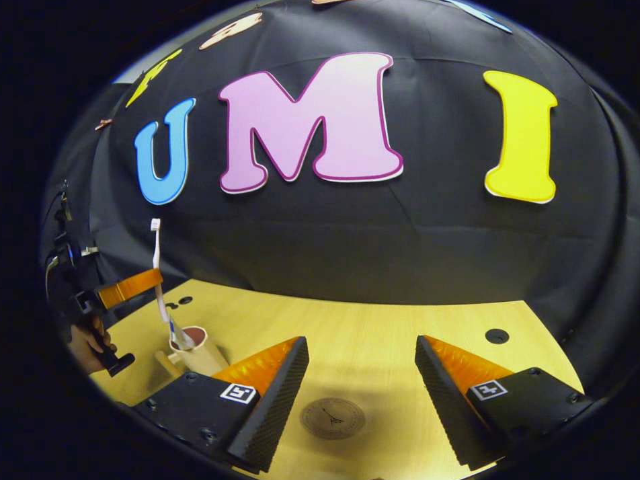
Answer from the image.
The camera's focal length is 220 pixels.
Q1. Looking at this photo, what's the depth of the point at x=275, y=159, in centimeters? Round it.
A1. 38

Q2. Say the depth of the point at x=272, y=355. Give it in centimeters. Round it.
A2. 12

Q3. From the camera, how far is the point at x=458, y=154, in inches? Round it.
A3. 11

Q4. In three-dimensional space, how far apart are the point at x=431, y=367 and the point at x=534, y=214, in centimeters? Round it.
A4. 42

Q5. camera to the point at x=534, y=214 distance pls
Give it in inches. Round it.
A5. 10

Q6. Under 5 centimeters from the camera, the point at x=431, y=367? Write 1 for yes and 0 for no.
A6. 0

